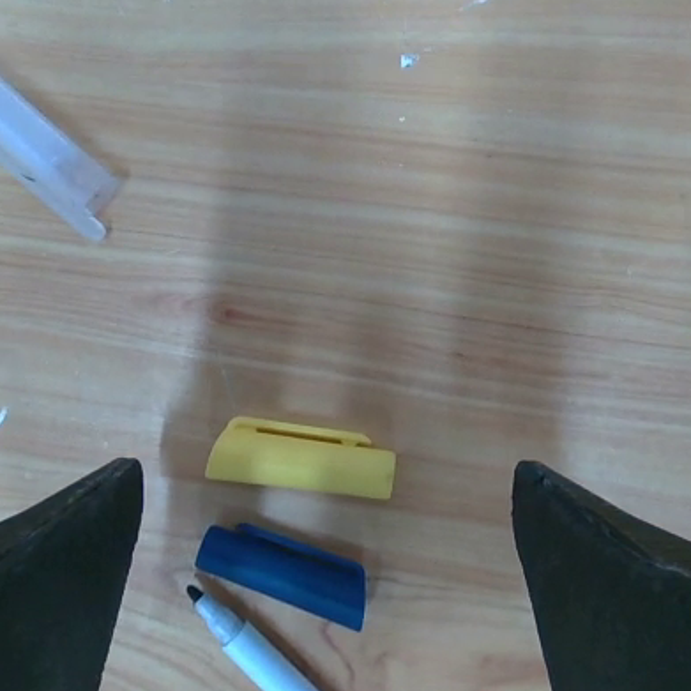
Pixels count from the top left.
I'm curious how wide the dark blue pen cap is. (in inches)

0.5 in

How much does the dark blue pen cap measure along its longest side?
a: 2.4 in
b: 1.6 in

b

